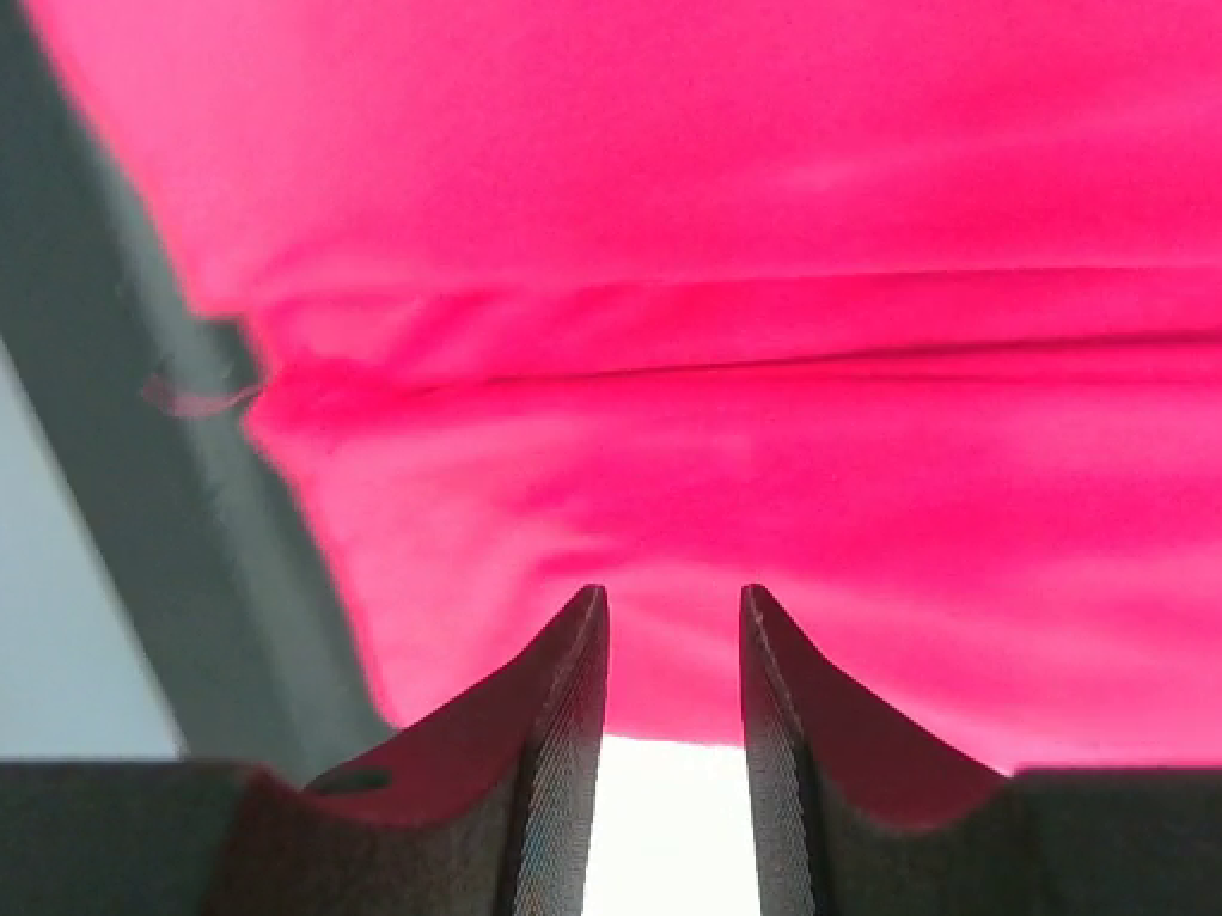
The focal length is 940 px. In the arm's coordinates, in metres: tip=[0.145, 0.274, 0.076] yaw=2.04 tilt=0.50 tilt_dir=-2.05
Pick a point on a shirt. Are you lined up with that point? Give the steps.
Shirt: pixel (826, 185)
Spot straight below the gripper: (761, 448)
Offset right in the picture ≈ 0.011 m
Offset up in the picture ≈ 0.056 m
Picture right, in the arm's axes = (cos(yaw), sin(yaw)) = (cos(2.04), sin(2.04)) = (-0.452, 0.892)
Picture up, in the arm's axes = (-sin(yaw), cos(yaw)) = (-0.892, -0.452)
Move = offset right × picture right + offset up × picture up = 0.011 × (-0.452, 0.892) + 0.056 × (-0.892, -0.452) = (-0.055, -0.016) m
New position = tip + move = (0.145, 0.274) + (-0.055, -0.016) = (0.090, 0.258) m
Distance to move = √((-0.055)² + (-0.016)²) = 0.057 m
Lined up (within 0.02 m)? 0.057 ≥ 0.02, so no
